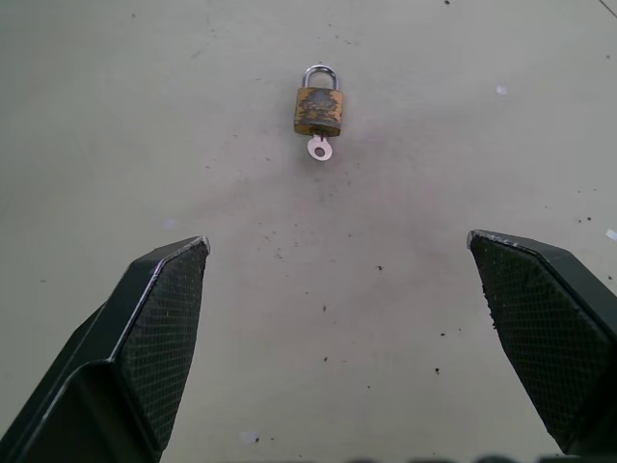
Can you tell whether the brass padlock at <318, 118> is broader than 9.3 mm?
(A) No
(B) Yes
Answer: B
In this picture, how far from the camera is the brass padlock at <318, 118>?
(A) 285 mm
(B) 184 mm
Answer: B
